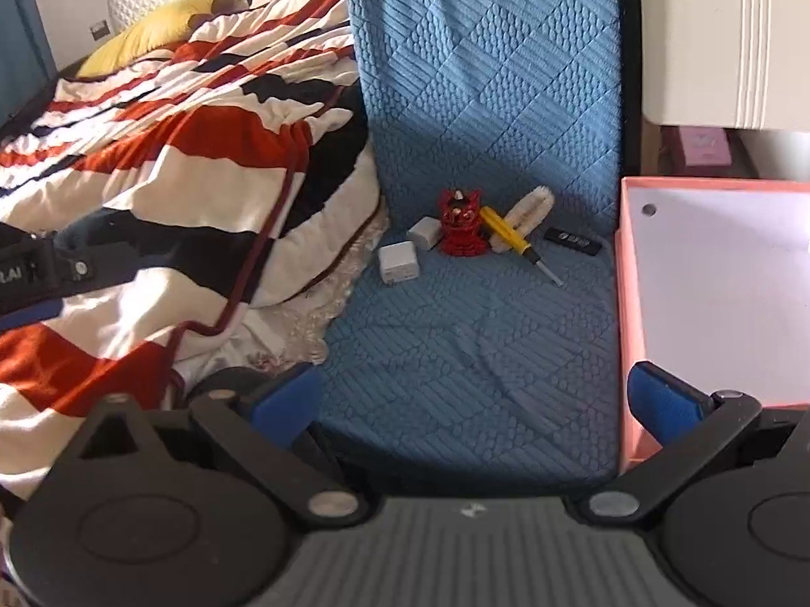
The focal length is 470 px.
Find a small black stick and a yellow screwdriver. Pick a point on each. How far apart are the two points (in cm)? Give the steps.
Small black stick: pixel (573, 241), depth ≈ 66.5 cm
Yellow screwdriver: pixel (511, 239), depth ≈ 65.3 cm
Gap across the image ≈ 9.0 cm
Depth gap = 66.5 - 65.3 = 1.2 cm
Straight-line distance = √(gap across the image² + depth gap²) = √(9.0² + 1.2²) = 9.1 cm
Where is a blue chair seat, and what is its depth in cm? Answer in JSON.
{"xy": [474, 356], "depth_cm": 54.1}
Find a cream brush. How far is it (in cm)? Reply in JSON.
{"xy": [531, 208], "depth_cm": 66.0}
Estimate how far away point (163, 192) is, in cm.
50.0
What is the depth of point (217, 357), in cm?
41.3
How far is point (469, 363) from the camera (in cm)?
53.4
